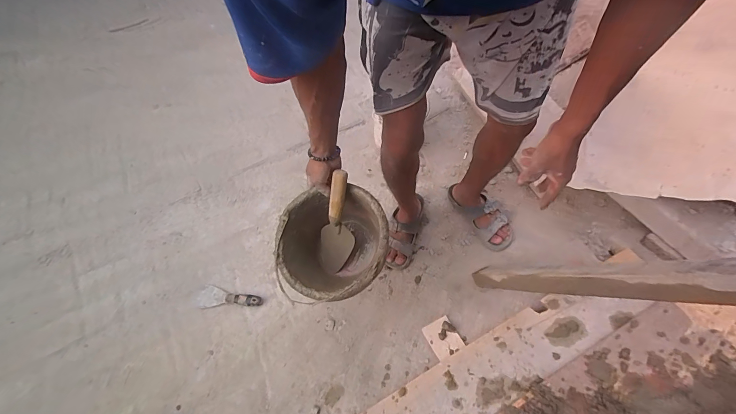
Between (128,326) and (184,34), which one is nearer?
(128,326)

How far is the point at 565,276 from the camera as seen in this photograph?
59.7cm

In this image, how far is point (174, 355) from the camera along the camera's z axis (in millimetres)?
877

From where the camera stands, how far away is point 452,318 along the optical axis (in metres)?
0.837

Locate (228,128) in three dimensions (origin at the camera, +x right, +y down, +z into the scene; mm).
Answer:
(-525, -297, 1221)

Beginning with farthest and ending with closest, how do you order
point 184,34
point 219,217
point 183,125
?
point 184,34, point 183,125, point 219,217

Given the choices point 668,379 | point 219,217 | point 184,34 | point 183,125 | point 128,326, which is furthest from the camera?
point 184,34

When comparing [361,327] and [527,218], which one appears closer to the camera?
[361,327]

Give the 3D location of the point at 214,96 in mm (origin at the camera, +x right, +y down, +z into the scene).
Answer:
(-615, -444, 1299)

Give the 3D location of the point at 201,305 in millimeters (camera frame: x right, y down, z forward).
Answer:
(-482, 286, 937)

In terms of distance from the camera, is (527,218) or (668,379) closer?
(668,379)

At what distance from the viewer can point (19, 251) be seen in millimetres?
1009

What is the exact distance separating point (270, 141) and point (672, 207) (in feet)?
3.899

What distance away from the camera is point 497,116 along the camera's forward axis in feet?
2.189

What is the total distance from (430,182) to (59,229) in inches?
48.70

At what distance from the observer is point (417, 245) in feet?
3.301

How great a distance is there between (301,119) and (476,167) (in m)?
0.655

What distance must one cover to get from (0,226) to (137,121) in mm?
530

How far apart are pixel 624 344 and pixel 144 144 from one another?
154.2 cm

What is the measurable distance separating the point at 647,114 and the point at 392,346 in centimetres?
90.8

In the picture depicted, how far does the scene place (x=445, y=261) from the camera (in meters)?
0.968

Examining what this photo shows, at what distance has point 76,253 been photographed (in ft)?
3.332

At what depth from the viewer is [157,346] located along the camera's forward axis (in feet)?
2.909
